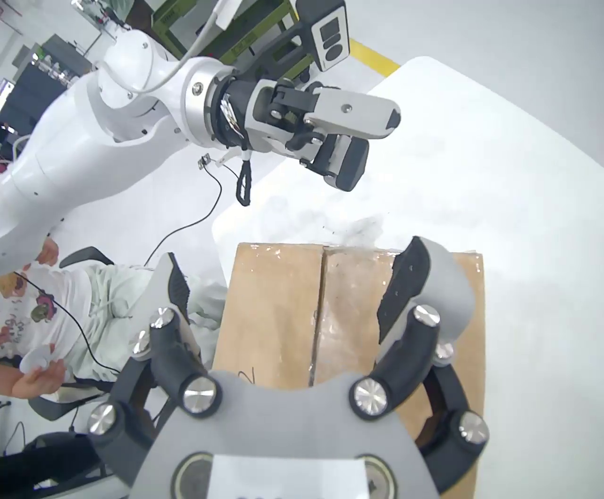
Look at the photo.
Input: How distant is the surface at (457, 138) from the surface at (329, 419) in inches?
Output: 17.4
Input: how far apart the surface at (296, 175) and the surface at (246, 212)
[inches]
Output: 5.6
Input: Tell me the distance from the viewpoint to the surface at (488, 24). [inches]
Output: 41.5
